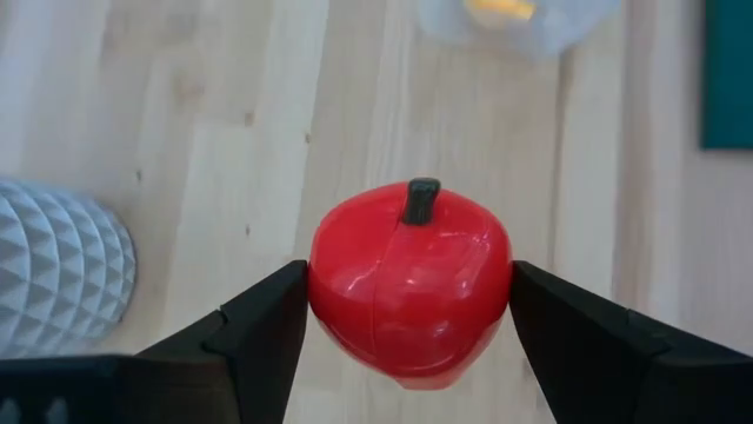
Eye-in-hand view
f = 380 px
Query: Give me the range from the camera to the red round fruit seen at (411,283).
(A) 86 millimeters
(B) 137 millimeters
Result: (A)
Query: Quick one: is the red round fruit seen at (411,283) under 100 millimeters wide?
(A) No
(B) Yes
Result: (B)
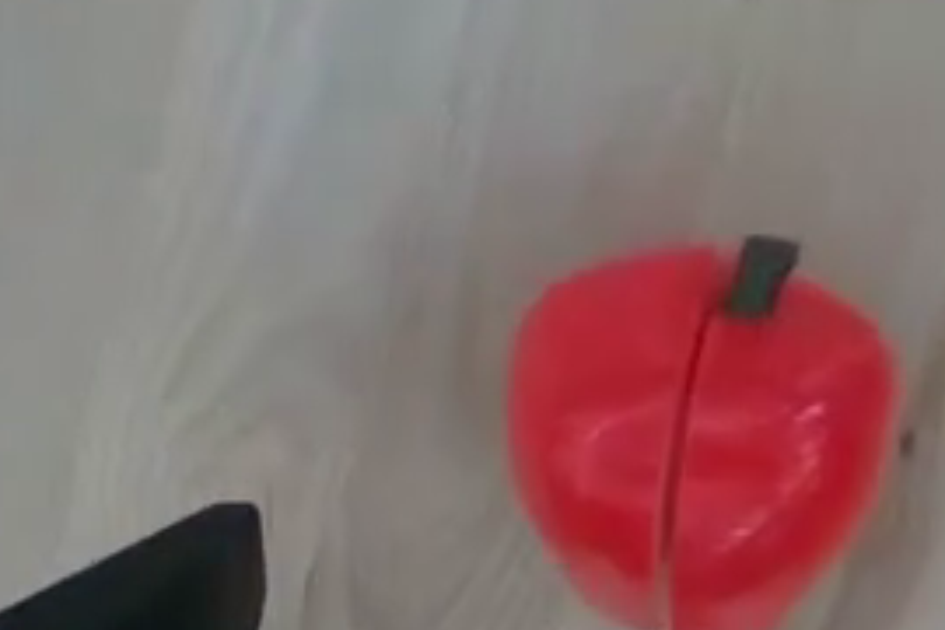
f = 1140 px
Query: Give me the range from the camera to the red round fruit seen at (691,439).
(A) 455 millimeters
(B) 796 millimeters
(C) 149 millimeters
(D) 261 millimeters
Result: (C)
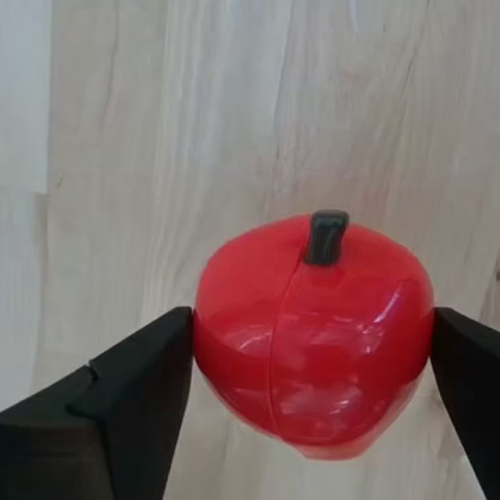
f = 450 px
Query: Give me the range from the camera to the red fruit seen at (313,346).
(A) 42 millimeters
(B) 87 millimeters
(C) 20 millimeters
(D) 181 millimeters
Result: (B)
